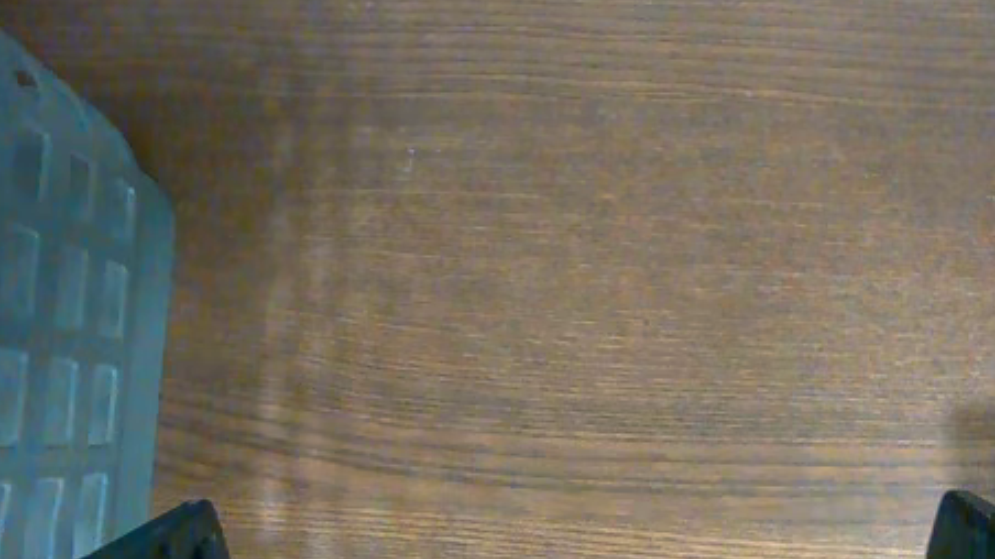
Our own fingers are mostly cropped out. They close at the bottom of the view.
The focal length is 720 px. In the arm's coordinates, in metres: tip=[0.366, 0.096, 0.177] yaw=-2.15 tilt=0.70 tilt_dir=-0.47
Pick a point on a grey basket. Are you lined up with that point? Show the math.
Grey basket: at (25, 225)
Going straight down, the gripper lands at: (625, 485)
Error right in the image ≈ -0.180 m
Error up in the image ≈ 0.077 m
Image right, in the arm's axes = (cos(yaw), sin(yaw)) = (cos(-2.15), sin(-2.15)) = (-0.547, -0.837)
Image up, in the arm's axes = (-sin(yaw), cos(yaw)) = (0.837, -0.547)
Move = error right × image right + error up × image up = -0.180 × (-0.547, -0.837) + 0.077 × (0.837, -0.547) = (0.163, 0.109) m
Goal = tip + move = (0.366, 0.096) + (0.163, 0.109) = (0.529, 0.205) m
Length of the move = √(0.163² + 0.109²) = 0.196 m
Lined up (within 0.02 m)? 0.196 ≥ 0.02, so no
